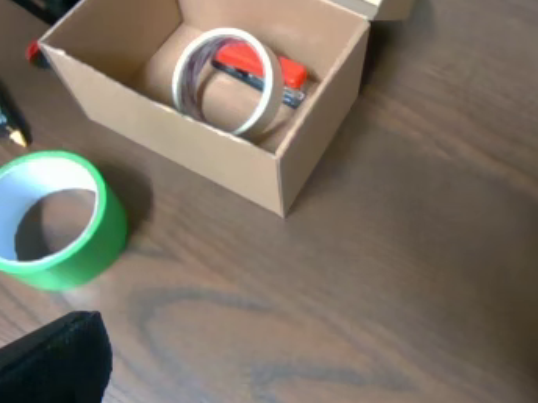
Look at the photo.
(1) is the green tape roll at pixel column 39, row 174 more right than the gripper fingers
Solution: nope
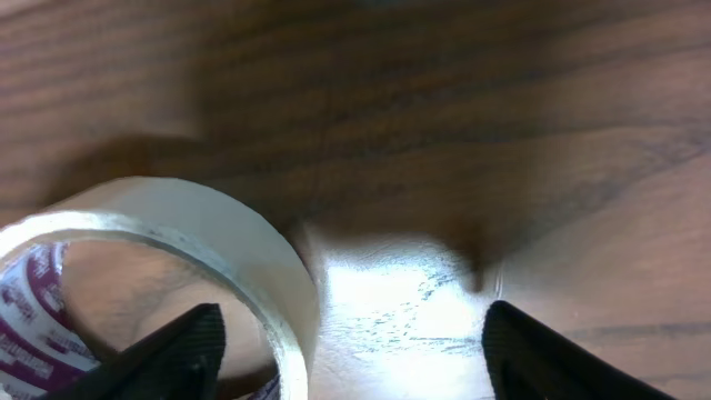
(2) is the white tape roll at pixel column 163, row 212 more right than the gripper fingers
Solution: nope
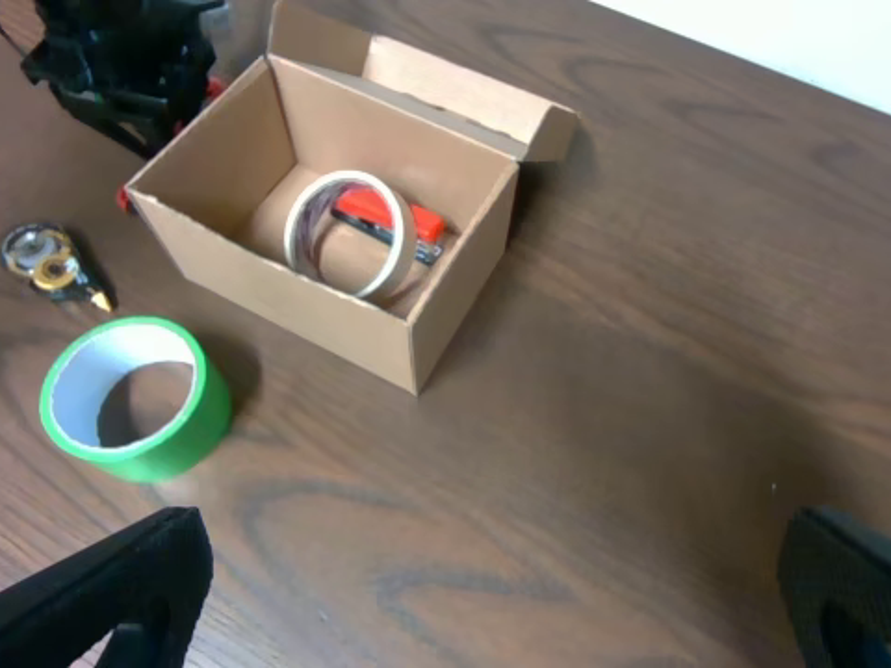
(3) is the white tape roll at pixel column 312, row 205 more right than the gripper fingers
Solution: nope
